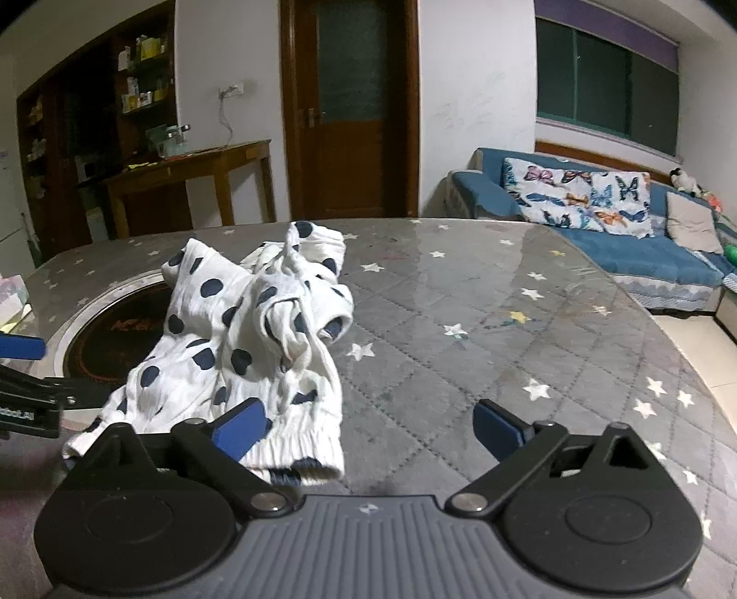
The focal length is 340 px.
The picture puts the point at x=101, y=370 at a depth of 10.5 in.
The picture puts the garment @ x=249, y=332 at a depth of 9.5 in.
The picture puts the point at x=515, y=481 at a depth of 2.4 in.
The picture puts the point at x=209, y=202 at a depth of 87.5 in.
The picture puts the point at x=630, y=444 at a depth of 2.6 in.
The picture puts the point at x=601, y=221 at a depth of 66.0 in.
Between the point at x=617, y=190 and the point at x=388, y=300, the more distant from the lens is the point at x=617, y=190.
